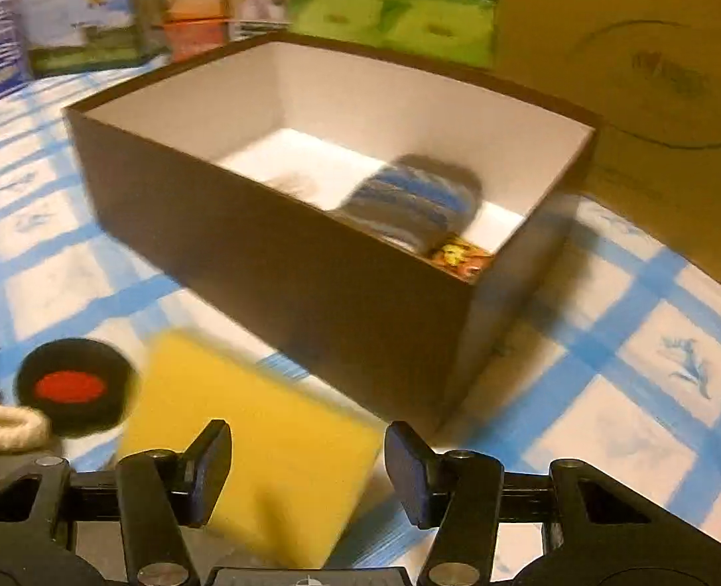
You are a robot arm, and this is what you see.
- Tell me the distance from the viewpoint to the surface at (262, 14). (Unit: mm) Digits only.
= 619
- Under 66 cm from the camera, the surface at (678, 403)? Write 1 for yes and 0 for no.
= 1
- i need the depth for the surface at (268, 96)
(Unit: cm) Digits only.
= 50.5
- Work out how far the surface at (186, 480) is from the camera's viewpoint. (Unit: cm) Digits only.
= 8.7
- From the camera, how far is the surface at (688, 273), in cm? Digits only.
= 37.4
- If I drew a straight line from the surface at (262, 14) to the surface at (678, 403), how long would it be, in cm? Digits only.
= 67.5
